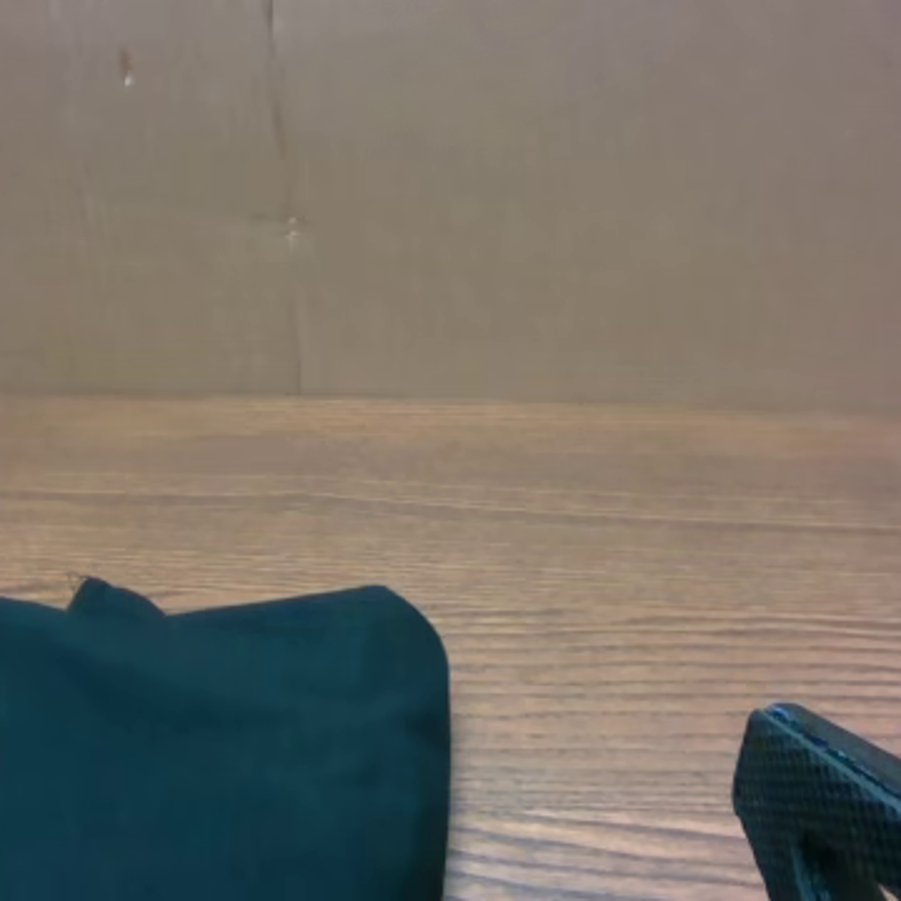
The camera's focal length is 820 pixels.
In the left-right direction, the black fabric @ x=218, y=739 is displaced from the claw by 45 mm left.
Measured along the approach axis, the fingertips are short of the black fabric @ x=218, y=739 by 124 mm.
